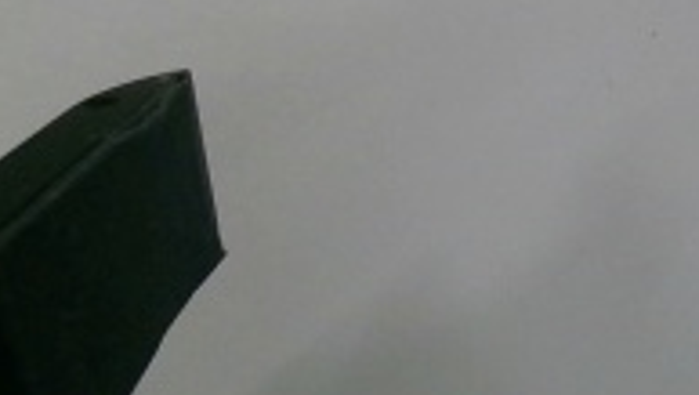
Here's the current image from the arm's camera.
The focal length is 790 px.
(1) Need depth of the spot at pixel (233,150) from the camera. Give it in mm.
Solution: About 160 mm from the camera.
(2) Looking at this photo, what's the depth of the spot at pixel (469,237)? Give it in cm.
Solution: That's 15.0 cm.
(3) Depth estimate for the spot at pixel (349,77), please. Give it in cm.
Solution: The depth is 16.9 cm.
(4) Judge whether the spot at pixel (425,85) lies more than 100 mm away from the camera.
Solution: Yes
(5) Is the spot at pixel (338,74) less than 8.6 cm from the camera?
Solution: No
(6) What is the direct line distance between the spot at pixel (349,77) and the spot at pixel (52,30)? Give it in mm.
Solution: The distance is about 62 mm.
